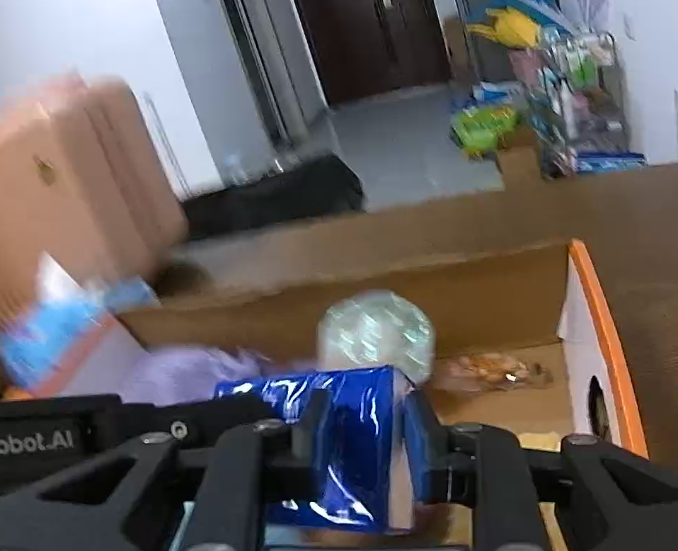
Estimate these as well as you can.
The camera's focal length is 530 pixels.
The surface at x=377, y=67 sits 4.42 m from the camera.
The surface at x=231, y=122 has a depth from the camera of 3.04 m.
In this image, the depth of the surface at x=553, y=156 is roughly 1.97 m.
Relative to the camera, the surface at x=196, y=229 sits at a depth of 1.22 m.
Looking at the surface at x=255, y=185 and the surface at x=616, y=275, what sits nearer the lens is the surface at x=616, y=275.
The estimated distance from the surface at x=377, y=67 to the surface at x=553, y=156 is 2.85 m.
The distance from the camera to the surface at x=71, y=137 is 0.44 m.
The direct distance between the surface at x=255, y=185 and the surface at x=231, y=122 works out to 2.03 m.
